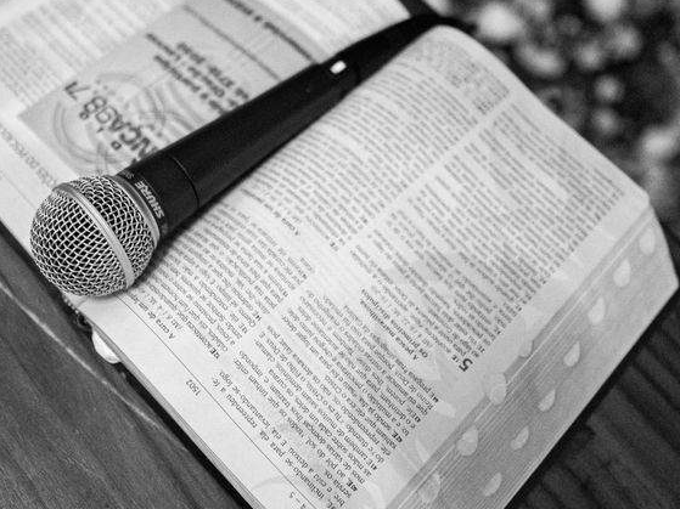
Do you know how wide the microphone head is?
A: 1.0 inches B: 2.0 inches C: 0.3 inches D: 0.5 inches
B
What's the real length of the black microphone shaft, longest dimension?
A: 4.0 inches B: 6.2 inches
B
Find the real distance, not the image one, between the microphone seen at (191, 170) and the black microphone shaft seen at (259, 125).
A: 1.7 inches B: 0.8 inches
A
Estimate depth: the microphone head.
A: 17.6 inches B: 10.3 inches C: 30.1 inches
A
